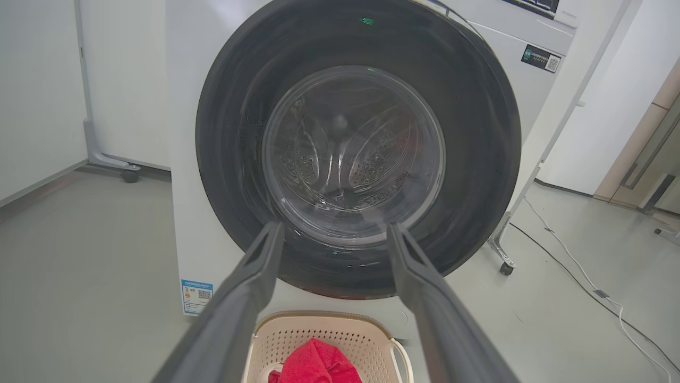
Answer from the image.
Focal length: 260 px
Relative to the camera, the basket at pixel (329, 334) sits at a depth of 53.6 centimeters.
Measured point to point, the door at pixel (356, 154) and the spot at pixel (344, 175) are 4.6 centimeters apart.
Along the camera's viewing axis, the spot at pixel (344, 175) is 47.8 centimeters out.
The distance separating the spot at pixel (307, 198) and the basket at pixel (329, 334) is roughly 28.9 centimeters.
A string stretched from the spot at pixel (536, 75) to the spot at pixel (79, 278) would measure 99.5 centimeters.
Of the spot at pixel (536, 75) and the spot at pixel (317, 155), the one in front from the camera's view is the spot at pixel (536, 75).
